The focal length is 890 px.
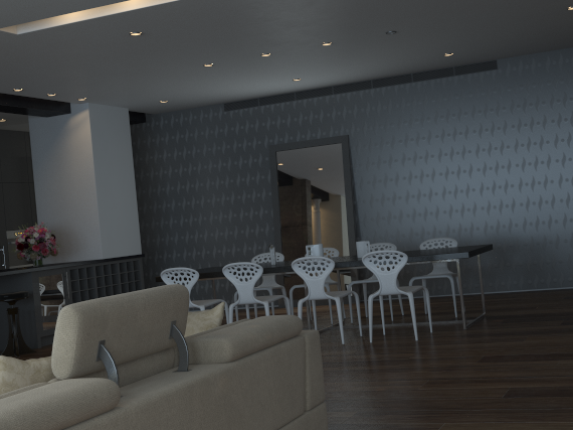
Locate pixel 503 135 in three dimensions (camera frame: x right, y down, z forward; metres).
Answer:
(2.79, -1.02, 11.40)

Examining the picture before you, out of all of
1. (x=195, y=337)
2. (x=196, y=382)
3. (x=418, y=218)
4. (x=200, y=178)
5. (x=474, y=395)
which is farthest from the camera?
(x=200, y=178)

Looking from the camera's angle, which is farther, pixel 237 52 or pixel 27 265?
pixel 27 265

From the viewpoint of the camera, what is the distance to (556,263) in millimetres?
11187

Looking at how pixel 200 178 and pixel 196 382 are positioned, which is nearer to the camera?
pixel 196 382

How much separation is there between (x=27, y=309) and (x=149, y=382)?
24.5ft

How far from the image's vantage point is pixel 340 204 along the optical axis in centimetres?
1222

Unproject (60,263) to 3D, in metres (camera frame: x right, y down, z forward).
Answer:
(-2.95, 0.63, 11.76)

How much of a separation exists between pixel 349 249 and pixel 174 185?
2967 millimetres

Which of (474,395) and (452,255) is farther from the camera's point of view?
(452,255)

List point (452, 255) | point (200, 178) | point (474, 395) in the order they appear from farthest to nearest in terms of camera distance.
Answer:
1. point (200, 178)
2. point (452, 255)
3. point (474, 395)

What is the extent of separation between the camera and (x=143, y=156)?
44.5 feet

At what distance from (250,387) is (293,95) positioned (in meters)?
9.01

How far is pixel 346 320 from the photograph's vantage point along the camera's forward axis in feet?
33.2

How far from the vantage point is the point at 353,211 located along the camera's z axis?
12122 millimetres

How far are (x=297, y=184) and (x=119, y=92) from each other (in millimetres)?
2832

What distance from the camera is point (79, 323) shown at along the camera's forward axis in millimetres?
3133

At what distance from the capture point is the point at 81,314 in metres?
3.14

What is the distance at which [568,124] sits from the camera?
11073mm

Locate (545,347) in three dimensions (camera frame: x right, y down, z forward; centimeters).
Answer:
(201, 103, 688)

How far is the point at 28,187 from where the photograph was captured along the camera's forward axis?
13963mm

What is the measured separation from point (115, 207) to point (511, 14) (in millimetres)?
5955

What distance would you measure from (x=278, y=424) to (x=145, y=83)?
7.23m
